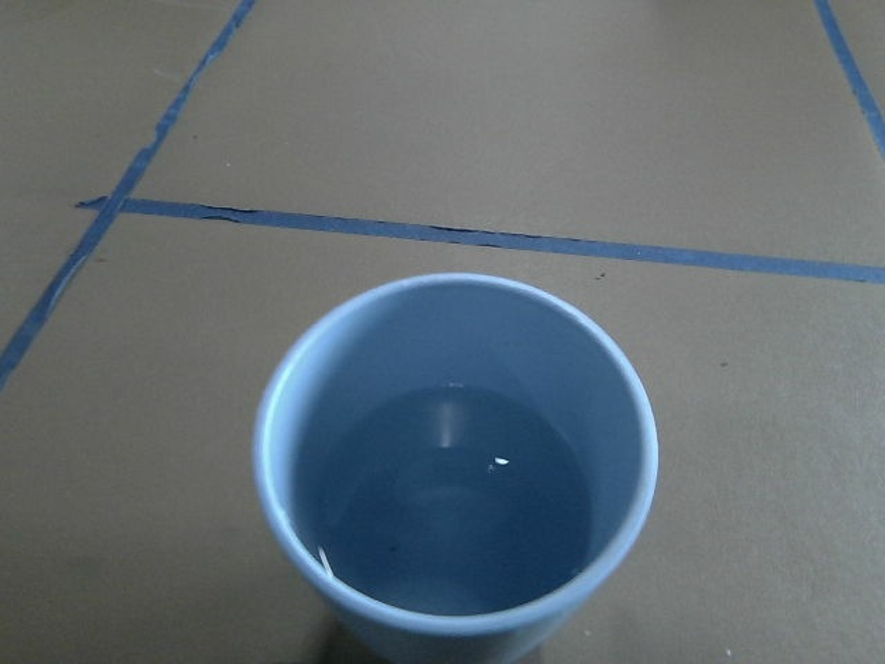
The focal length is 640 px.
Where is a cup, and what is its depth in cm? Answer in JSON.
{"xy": [457, 439], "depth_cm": 19.7}
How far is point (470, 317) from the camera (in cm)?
15.6
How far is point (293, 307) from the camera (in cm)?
27.9
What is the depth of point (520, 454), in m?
0.192
